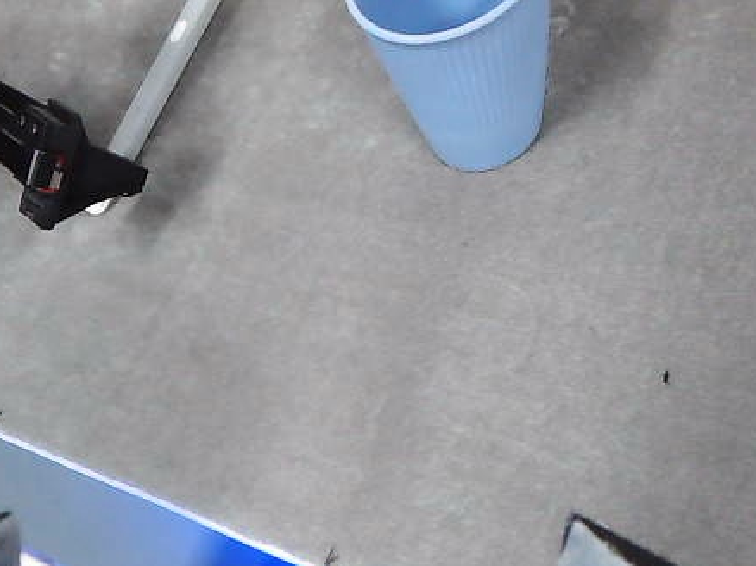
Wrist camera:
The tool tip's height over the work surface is 211 mm.
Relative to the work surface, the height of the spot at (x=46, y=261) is 0 mm.
